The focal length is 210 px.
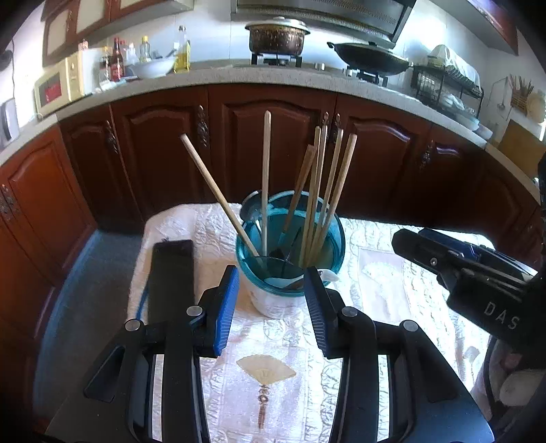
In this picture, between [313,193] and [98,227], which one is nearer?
[313,193]

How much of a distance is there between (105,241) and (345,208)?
51.33 inches

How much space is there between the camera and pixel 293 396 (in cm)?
19.4

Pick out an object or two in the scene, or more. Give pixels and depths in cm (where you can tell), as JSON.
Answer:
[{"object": "white quilted tablecloth", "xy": [382, 286], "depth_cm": 31.8}, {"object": "teal insert", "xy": [265, 286], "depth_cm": 19.8}, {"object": "dark ladle", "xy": [250, 208], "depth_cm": 22.0}, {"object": "microwave", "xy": [59, 85]}, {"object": "pot", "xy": [276, 36]}, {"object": "wok", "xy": [368, 58], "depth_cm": 56.1}]

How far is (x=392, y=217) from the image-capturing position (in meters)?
0.859

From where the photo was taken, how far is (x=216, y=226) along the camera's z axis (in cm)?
34.6

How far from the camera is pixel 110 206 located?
85.0cm

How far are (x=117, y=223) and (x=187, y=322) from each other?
1.173 metres

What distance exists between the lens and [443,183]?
0.706 metres

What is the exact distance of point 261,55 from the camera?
2.169 ft

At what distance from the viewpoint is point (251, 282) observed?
20.7 cm

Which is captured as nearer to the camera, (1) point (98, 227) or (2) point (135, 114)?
(2) point (135, 114)

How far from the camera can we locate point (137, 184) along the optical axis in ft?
2.525

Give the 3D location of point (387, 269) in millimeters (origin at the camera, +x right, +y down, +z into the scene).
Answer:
(215, 86, 337)

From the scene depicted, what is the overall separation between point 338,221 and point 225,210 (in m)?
0.129

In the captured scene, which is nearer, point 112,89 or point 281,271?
point 281,271

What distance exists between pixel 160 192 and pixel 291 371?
0.828 metres

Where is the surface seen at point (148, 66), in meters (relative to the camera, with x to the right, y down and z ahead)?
(-0.415, -0.536, 0.477)
